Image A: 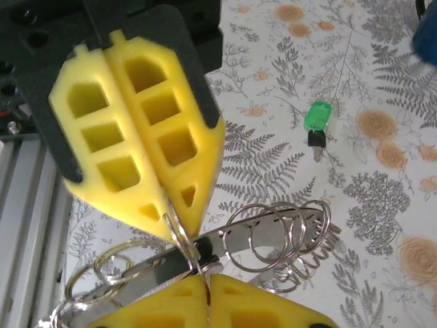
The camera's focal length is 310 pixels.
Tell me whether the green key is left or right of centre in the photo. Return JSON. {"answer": "right"}
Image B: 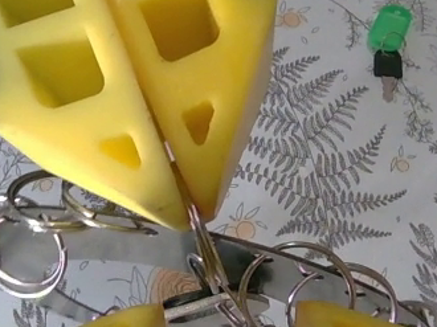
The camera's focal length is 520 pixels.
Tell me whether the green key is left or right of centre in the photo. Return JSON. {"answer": "right"}
